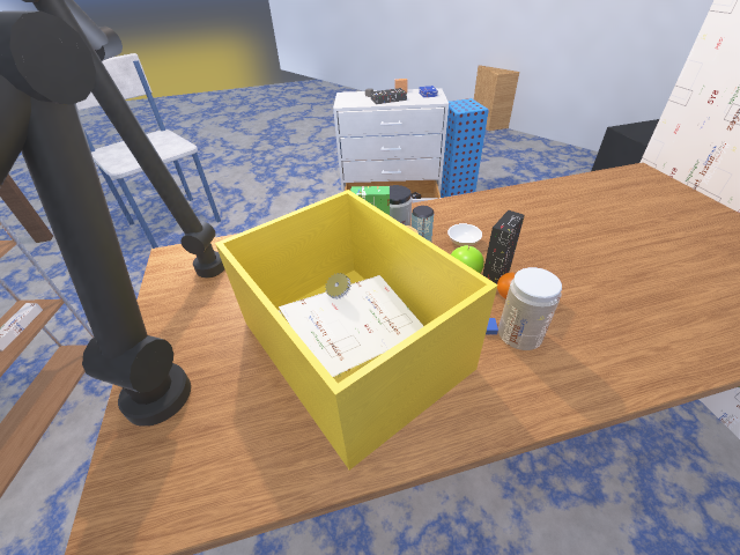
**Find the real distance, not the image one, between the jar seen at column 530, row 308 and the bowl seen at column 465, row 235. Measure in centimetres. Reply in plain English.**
Straight line: 41.0 cm.

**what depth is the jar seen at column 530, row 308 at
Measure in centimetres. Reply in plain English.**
I'd say 67.7 cm.

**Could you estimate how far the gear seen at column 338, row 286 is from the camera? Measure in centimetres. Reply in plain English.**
72.5 cm, roughly.

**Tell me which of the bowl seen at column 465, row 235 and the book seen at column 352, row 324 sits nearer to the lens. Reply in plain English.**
The book, it seems.

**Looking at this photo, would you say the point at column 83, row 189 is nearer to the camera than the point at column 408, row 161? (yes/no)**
yes

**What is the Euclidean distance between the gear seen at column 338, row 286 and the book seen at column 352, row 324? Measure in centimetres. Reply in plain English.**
About 7.8 cm.

